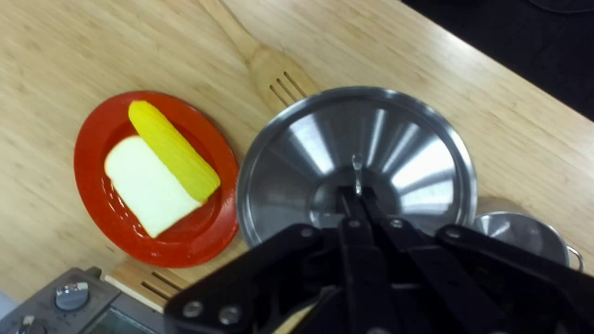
depth from camera for pixel (x=366, y=165) Answer: 6.8 in.
How much distance lies between pixel (x=45, y=141) and pixel (x=570, y=71), point to point? Answer: 53.1 in.
Looking at this photo, what's the depth of pixel (x=171, y=318)? Answer: 3.1 in.
Give me the depth of pixel (x=45, y=141). Answer: 20.8 in.
Using depth, how far is pixel (x=168, y=132) from pixel (x=366, y=165)? Answer: 13.3 in.
